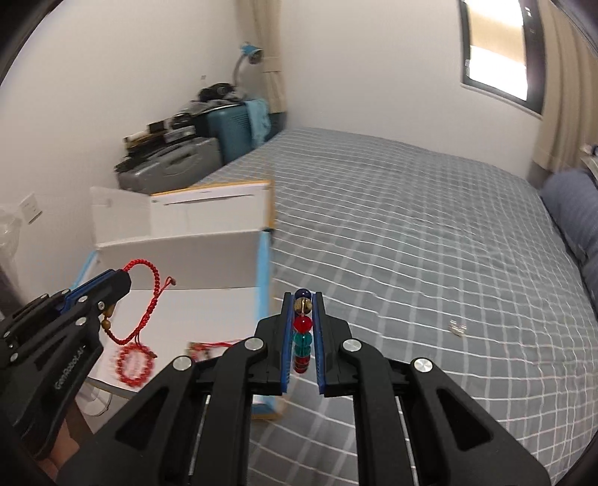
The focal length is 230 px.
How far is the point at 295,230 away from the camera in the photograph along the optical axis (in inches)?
21.64

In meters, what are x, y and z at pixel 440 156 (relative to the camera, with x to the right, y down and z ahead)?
(0.666, -0.433, 0.941)

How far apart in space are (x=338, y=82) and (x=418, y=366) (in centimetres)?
131.3

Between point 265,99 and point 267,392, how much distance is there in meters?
1.35

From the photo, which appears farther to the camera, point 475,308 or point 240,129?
point 240,129

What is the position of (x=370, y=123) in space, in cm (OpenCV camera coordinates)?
(34.6, -64.1, 107.4)

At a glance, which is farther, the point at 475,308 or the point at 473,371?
the point at 475,308

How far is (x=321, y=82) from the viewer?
3.418ft

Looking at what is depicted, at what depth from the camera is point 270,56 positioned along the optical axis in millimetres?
942

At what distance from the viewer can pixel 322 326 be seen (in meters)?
0.09

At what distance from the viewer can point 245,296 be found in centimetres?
38.0

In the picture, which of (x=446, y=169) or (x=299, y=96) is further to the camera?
(x=299, y=96)

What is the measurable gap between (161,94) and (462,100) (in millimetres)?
1460

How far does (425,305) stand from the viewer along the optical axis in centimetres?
35.6

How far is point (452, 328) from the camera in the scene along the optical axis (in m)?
0.30

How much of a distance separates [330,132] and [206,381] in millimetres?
1279

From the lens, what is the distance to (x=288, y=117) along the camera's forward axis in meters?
1.26
